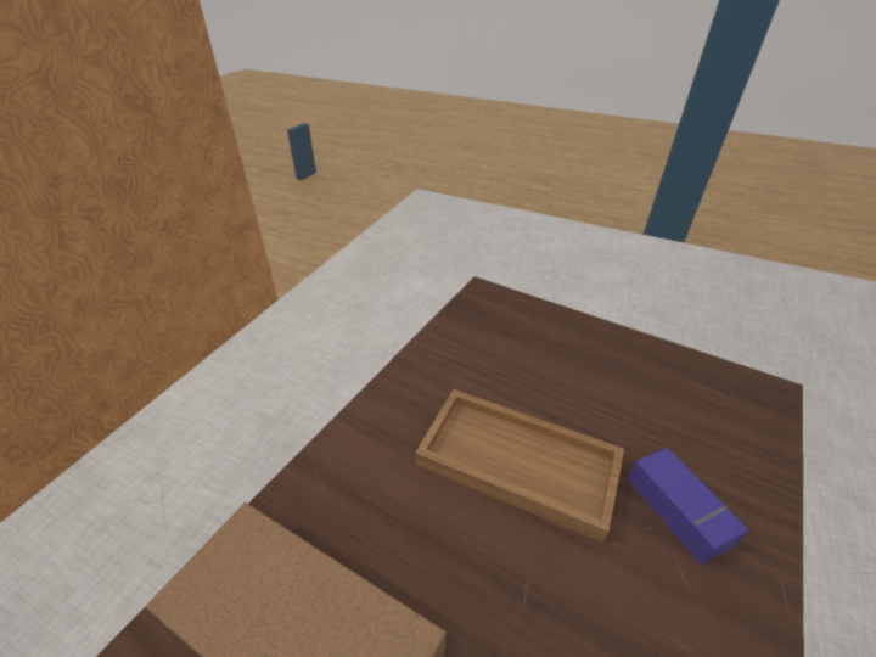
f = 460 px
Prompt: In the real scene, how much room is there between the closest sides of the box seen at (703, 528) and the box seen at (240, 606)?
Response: 140 millimeters.

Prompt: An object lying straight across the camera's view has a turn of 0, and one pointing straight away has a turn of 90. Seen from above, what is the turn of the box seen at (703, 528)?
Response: 66°.

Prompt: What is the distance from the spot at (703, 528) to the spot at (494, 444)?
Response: 119 millimeters.

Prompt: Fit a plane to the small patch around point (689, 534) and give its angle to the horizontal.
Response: 90°.

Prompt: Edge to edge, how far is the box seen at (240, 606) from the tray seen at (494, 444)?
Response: 79 millimeters.

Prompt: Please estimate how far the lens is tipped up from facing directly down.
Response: 50°.

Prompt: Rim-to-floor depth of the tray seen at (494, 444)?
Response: 8 millimeters.

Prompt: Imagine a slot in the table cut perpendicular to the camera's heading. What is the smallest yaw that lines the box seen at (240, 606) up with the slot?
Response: 29°.

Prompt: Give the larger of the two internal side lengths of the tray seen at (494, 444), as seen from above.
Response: 105 millimeters.

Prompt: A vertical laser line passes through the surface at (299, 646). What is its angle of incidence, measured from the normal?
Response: 0°.

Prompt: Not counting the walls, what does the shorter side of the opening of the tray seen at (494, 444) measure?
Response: 48 millimeters.

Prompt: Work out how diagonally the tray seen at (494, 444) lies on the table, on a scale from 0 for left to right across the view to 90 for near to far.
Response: 25°.

